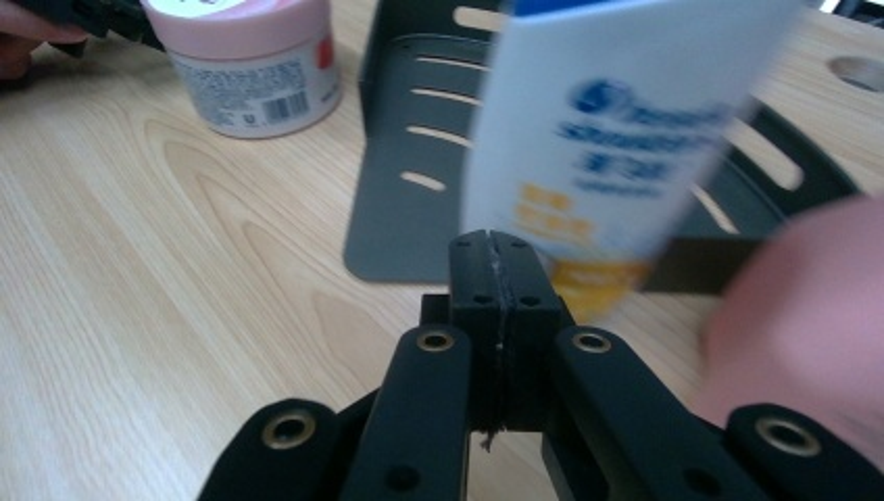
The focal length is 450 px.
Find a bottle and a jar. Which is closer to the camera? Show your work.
Bottle: pixel (616, 126), depth ≈ 9.6 cm
Jar: pixel (251, 63), depth ≈ 23.1 cm
Comparison: 9.6 < 23.1
Closer: bottle
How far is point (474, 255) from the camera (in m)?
0.100
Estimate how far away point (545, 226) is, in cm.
11.1
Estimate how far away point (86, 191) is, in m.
0.240
